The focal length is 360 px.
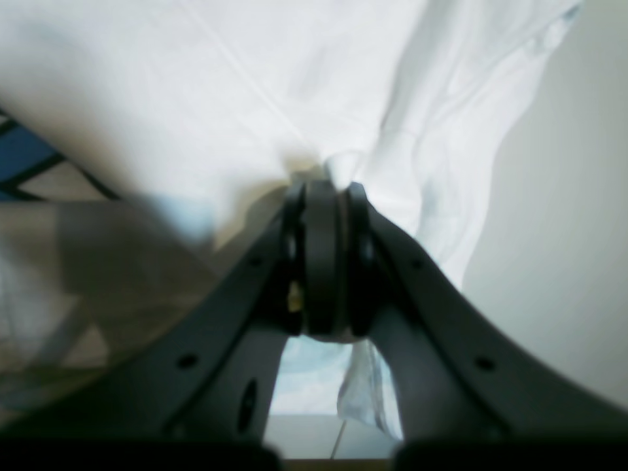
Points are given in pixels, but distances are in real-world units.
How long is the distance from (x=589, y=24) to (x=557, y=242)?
0.122 meters

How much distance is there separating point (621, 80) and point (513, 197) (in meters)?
0.089

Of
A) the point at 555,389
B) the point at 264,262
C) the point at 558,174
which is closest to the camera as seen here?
the point at 555,389

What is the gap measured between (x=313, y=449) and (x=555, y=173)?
8.32 inches

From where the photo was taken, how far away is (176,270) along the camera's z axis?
14.5 centimetres

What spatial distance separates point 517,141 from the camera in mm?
189

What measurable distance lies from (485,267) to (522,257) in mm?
27

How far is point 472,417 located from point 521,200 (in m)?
0.186

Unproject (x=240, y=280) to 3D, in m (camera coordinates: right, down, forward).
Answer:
(-0.016, 0.010, 0.081)

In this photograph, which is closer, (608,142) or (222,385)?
(222,385)

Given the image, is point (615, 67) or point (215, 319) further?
point (615, 67)

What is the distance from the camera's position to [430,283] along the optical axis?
0.076 m

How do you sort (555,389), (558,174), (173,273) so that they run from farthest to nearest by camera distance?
(558,174) > (173,273) > (555,389)

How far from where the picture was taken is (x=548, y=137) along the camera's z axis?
0.193 metres

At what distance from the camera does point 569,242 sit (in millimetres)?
218

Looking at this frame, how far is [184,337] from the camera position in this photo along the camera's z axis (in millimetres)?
66

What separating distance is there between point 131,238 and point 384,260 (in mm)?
102

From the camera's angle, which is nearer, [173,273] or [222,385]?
[222,385]

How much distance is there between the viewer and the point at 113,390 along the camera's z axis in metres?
0.055

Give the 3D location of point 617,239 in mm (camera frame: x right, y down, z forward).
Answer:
(203, 3, 226)

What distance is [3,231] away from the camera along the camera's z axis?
5.36 inches

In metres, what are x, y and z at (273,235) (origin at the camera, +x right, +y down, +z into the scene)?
(-0.011, 0.000, 0.096)

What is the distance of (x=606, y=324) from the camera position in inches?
9.81
